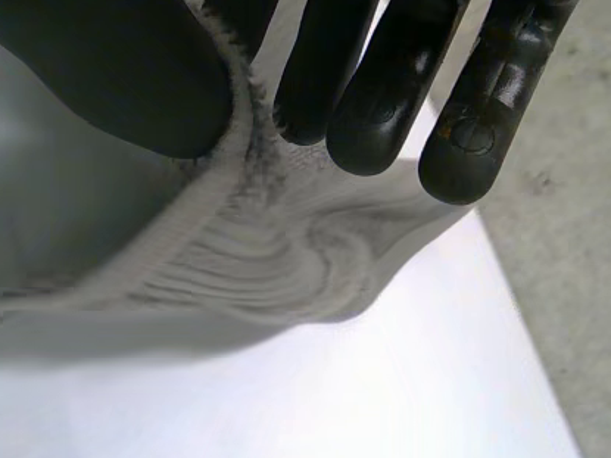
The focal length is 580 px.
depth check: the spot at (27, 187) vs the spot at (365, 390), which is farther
spot at (365, 390)
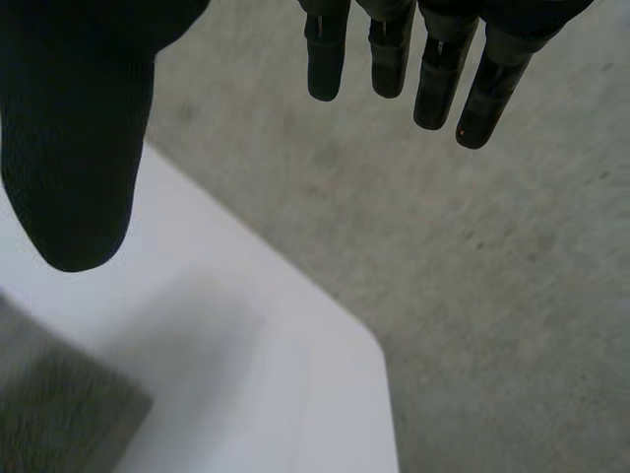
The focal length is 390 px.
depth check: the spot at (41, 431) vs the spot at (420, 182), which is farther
spot at (420, 182)
